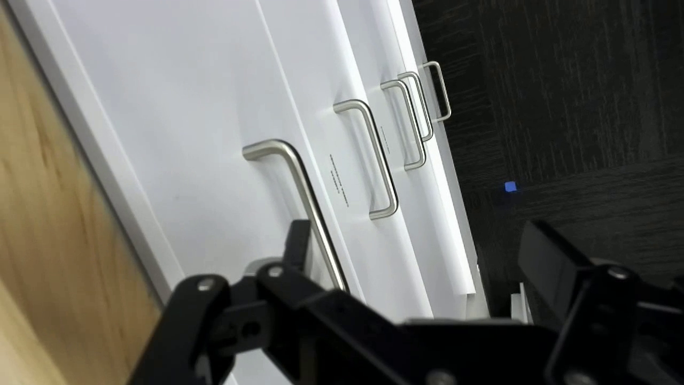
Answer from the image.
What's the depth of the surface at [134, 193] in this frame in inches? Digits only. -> 5.7
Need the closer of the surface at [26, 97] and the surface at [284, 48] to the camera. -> surface at [26, 97]
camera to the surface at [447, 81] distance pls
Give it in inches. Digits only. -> 35.1
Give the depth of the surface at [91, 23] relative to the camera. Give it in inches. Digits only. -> 5.7
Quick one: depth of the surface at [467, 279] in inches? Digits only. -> 29.6
